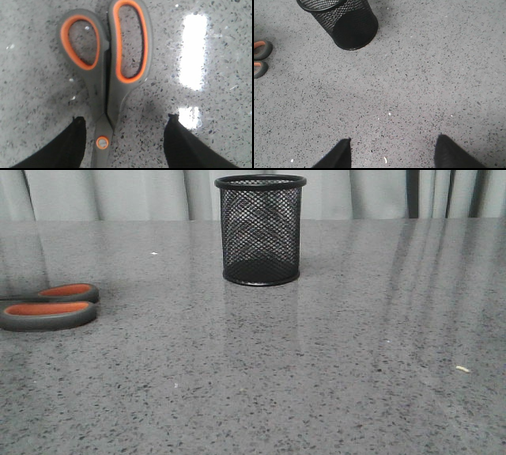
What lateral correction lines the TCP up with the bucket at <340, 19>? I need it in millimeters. 70 mm to the left.
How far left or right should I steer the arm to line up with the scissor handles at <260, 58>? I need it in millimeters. 240 mm to the left.
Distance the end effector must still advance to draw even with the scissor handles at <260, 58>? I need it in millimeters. 293 mm.
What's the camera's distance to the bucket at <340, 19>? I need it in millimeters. 289 mm.
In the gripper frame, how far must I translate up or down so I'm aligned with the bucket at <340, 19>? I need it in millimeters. 66 mm up.
